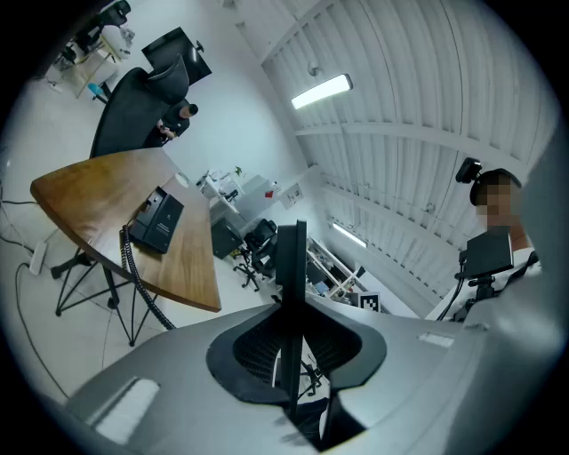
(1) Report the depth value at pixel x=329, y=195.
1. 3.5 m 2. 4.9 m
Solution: 1. 3.5 m
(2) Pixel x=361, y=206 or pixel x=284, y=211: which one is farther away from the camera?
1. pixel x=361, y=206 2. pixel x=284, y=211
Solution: 2. pixel x=284, y=211
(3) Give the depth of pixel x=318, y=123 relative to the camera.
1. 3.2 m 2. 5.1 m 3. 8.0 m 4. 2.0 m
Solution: 4. 2.0 m
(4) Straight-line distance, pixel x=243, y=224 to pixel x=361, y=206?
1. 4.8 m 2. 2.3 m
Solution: 2. 2.3 m
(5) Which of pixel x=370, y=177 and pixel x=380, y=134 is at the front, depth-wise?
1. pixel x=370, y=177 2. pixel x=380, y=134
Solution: 2. pixel x=380, y=134
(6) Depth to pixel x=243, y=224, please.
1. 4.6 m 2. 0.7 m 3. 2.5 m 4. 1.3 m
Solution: 3. 2.5 m
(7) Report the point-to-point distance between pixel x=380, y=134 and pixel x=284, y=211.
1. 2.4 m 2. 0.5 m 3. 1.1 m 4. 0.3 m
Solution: 1. 2.4 m
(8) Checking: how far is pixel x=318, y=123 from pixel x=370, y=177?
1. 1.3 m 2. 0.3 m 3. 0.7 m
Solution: 1. 1.3 m
